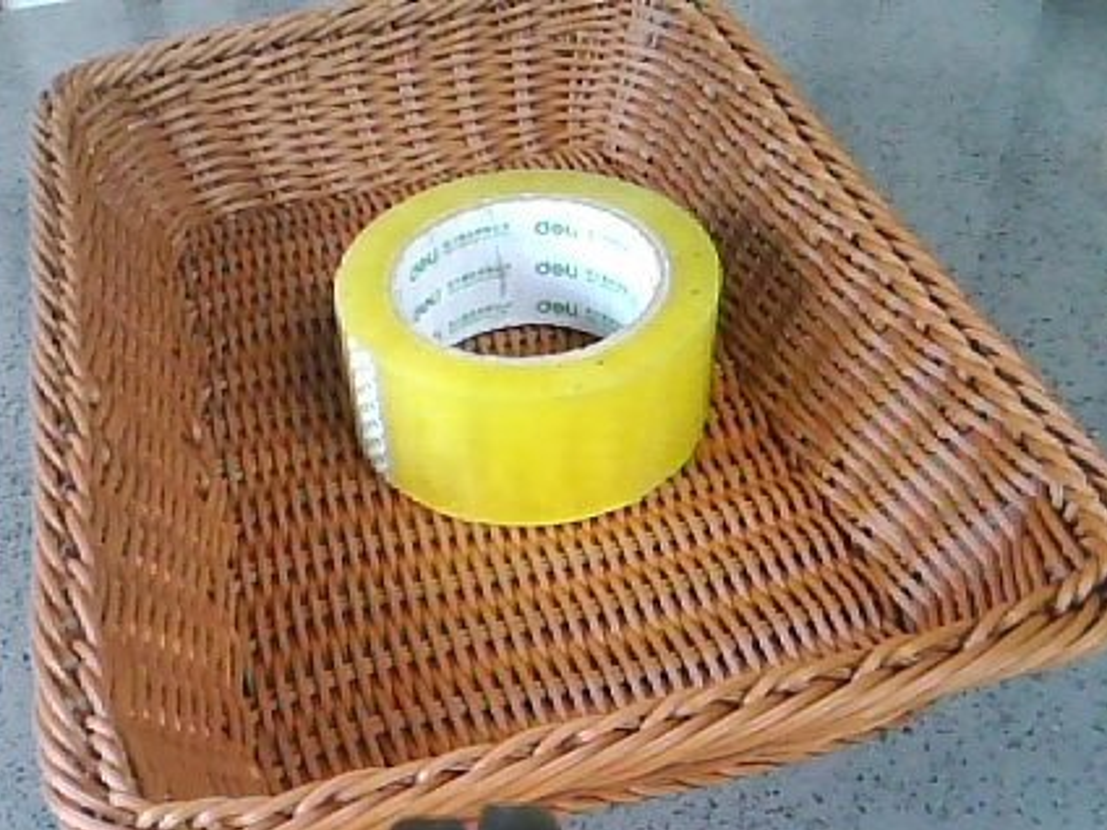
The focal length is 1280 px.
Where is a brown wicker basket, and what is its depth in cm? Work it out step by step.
Location: (293, 659)
Edge pixels: (37, 509), (952, 284)
Span in the image = √((952 - 37)² + (509 - 284)²) = 942 px
Real span ≈ 23.9 cm
Depth = focal length × real span / span in the image = 1280 × 23.9 / 942 = 32.5 cm
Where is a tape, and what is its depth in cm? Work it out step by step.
Location: (518, 442)
Edge pixels: (345, 347), (711, 347)
Span in the image = 711 - 345 = 366 px
Real span ≈ 10.0 cm
Depth = focal length × real span / span in the image = 1280 × 10.0 / 366 = 35.0 cm
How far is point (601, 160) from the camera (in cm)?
49.0
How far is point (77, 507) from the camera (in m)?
0.30
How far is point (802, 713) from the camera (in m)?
0.25
